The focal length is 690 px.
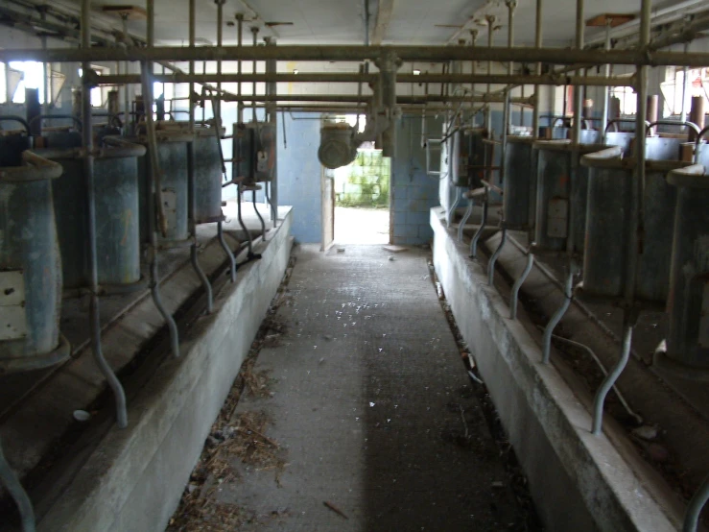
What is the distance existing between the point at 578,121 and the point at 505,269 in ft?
8.41

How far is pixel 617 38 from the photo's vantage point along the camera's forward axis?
799 cm

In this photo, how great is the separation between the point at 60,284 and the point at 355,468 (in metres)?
2.13

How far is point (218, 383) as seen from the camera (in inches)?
166

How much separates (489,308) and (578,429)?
1.95 meters

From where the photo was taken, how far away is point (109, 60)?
2.59m

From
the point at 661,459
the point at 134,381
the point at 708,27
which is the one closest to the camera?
the point at 708,27

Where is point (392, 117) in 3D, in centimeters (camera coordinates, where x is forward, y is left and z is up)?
(267, -15, 57)

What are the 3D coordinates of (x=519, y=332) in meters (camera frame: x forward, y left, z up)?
(3.76, -0.89, -0.36)

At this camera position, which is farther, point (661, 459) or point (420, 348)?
point (420, 348)

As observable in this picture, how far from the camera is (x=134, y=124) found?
6.49m

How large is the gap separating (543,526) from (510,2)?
3587 mm

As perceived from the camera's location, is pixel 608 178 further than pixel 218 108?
No

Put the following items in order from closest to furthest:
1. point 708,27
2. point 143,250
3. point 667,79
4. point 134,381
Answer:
point 708,27 < point 134,381 < point 143,250 < point 667,79

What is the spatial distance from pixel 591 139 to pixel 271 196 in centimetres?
357

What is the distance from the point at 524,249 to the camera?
5.74m

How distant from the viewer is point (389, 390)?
15.4 feet

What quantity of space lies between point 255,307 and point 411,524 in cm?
301

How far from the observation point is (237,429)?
13.4 feet

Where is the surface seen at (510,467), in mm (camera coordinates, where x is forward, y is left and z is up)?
(3627, -816, -1049)

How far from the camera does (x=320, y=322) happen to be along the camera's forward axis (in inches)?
250

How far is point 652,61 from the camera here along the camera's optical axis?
7.33 feet

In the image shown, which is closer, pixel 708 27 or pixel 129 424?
pixel 708 27
